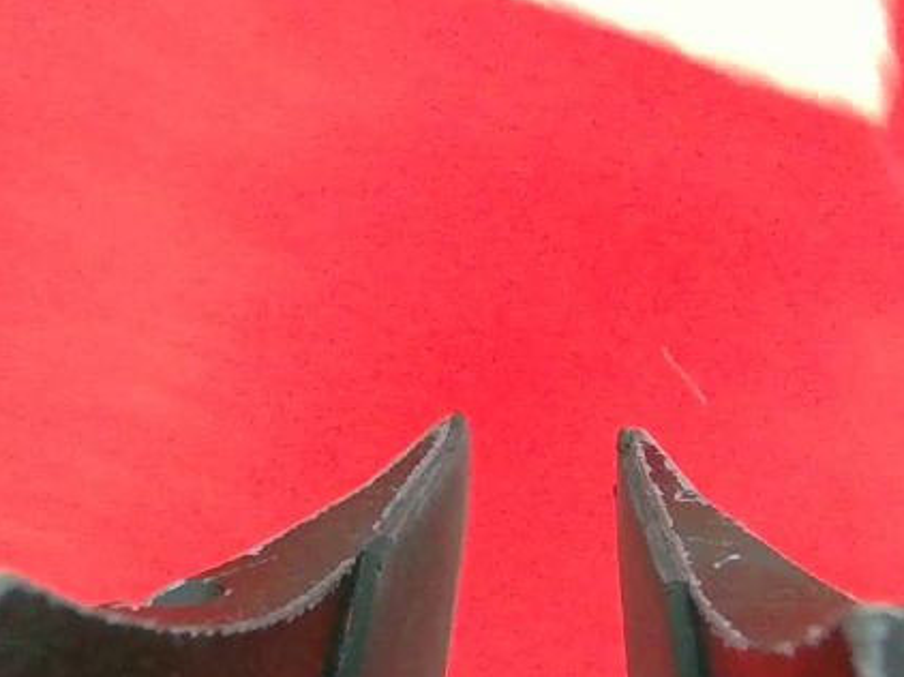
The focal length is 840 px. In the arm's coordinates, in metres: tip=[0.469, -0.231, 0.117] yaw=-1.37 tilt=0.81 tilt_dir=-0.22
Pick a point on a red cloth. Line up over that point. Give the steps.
Red cloth: at (262, 193)
Where the gripper would land: (422, 354)
Error right in the picture ≈ -0.042 m
Error up in the picture ≈ 0.045 m
Picture right, in the arm's axes = (cos(yaw), sin(yaw)) = (cos(-1.37), sin(-1.37)) = (0.199, -0.980)
Picture up, in the arm's axes = (-sin(yaw), cos(yaw)) = (0.980, 0.199)
Move = error right × picture right + error up × picture up = -0.042 × (0.199, -0.980) + 0.045 × (0.980, 0.199) = (0.036, 0.050) m
Goal = tip + move = (0.469, -0.231) + (0.036, 0.050) = (0.505, -0.181) m
Length of the move = √(0.036² + 0.050²) = 0.062 m
Already lined up (within 0.02 m)? 0.062 ≥ 0.02, so no
